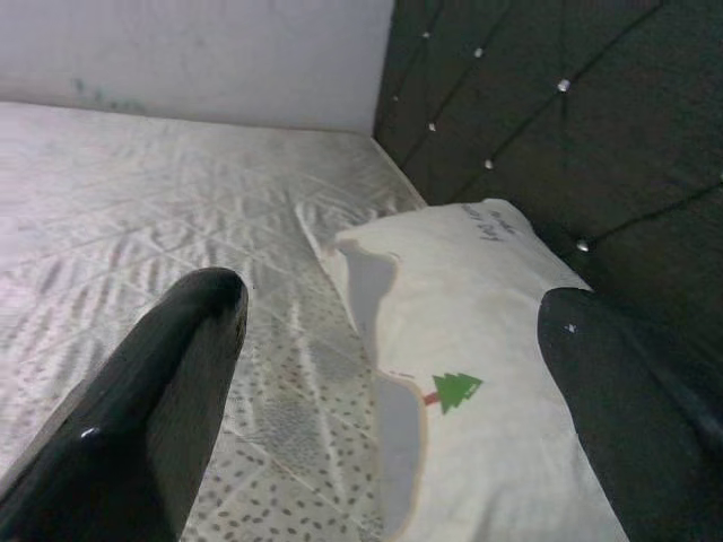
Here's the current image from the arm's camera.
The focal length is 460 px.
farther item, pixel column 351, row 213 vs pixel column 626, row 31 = pixel column 351, row 213
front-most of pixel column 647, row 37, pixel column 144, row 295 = pixel column 647, row 37
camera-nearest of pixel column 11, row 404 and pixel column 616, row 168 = pixel column 11, row 404
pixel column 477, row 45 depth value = 89.5 centimeters
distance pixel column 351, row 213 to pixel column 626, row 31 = 57.5 centimeters
